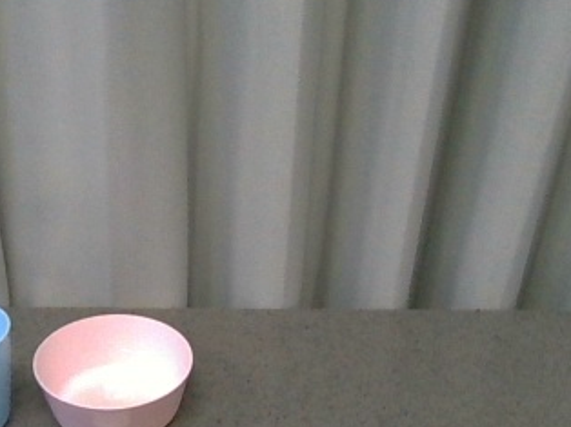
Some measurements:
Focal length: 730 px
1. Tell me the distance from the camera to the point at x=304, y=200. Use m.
0.679 m
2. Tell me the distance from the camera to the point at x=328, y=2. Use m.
0.621 m
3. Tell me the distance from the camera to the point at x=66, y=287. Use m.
0.680 m
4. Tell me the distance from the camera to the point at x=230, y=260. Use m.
0.699 m
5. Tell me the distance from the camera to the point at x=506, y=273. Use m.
0.733 m
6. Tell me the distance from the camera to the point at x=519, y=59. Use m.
0.650 m
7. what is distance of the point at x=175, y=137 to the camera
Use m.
0.637 m
